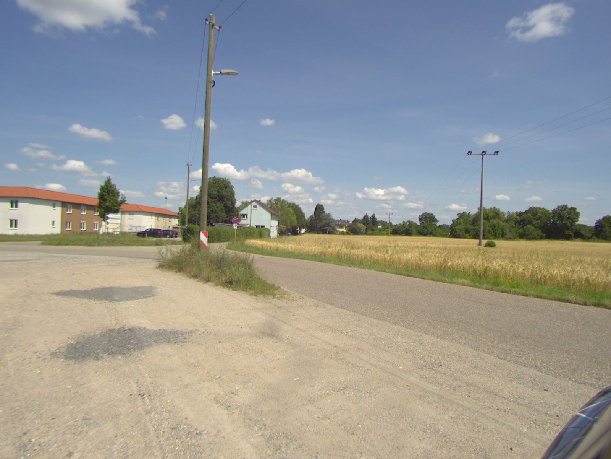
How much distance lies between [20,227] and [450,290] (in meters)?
63.4

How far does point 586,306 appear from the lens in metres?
7.65

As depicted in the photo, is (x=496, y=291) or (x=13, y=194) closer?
(x=496, y=291)

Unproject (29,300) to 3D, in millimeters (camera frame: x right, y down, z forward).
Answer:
(-5206, 1292, 6875)

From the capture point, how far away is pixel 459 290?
905 cm

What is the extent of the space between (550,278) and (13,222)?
215ft

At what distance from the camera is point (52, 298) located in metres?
7.12

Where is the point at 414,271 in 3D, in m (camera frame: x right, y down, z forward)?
(3.60, 1.33, 12.75)

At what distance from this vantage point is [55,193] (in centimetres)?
6265

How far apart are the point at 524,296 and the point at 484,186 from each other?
1897 inches

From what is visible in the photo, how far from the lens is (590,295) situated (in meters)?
8.37

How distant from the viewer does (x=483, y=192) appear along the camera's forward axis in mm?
52167

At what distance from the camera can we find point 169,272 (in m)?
11.5

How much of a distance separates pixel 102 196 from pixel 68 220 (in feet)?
107

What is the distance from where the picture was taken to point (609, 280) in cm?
946

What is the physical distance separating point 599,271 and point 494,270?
251 centimetres

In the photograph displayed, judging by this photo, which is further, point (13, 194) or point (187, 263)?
point (13, 194)

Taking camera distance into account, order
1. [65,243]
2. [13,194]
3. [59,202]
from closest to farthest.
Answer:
[65,243] → [13,194] → [59,202]

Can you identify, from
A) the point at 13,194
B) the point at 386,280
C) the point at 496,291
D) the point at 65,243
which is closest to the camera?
the point at 496,291

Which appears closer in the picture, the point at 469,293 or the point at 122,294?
the point at 122,294

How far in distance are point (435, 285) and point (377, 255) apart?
6768mm

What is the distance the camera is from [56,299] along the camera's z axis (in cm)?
709

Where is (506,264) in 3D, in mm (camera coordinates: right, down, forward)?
(5857, 981, 11459)
